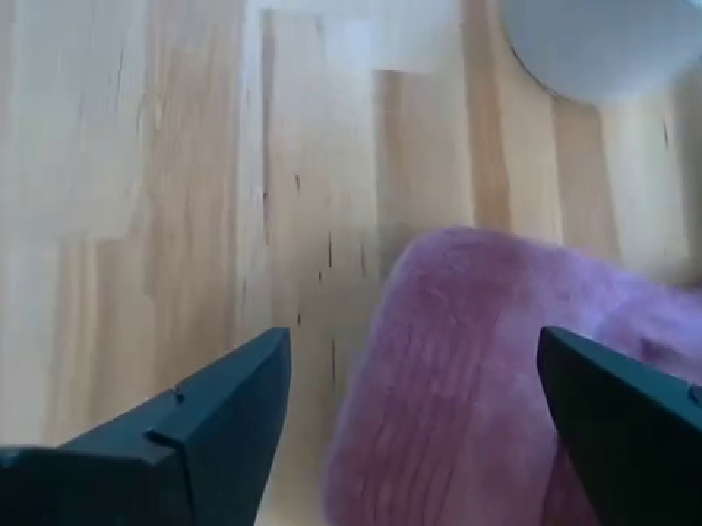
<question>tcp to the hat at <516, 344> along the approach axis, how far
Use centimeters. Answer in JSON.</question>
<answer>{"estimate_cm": 5}</answer>
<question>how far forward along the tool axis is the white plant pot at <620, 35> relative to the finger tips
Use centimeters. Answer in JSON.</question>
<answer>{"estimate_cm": 10}</answer>
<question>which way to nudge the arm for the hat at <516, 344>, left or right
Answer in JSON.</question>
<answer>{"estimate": "right"}</answer>
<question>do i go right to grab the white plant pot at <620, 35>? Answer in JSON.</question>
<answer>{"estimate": true}</answer>
